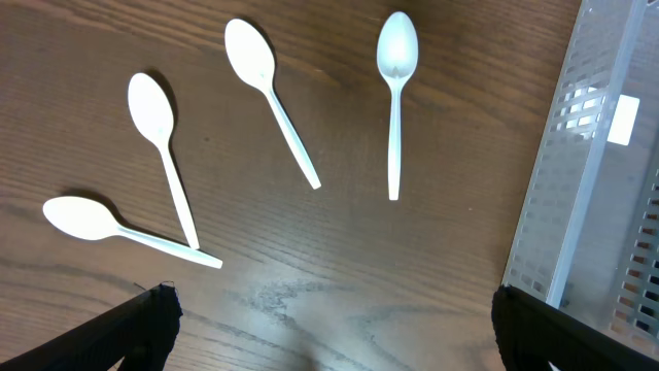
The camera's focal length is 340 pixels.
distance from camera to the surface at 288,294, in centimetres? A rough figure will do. Somewhere near 32 centimetres.
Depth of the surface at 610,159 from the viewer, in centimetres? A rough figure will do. Its depth is about 31 centimetres.
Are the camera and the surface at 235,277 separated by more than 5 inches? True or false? true
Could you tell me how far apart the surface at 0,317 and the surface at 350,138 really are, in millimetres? Close to 382 millimetres.
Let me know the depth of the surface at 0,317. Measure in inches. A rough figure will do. 13 inches, roughly.
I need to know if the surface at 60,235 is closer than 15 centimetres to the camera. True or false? false
